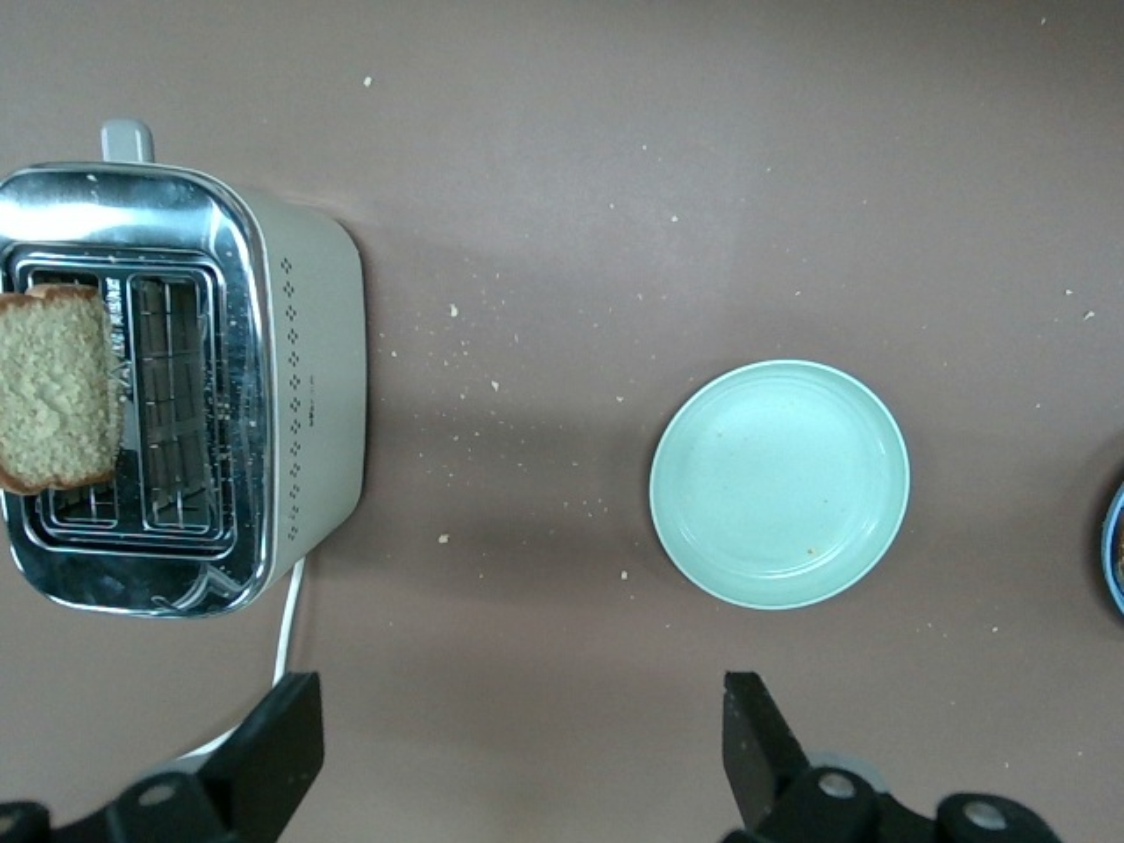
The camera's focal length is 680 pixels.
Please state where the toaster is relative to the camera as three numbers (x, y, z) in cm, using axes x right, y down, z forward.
[-17.2, -7.2, 34.8]
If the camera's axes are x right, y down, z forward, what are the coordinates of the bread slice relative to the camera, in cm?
[-26.4, -1.1, 35.1]
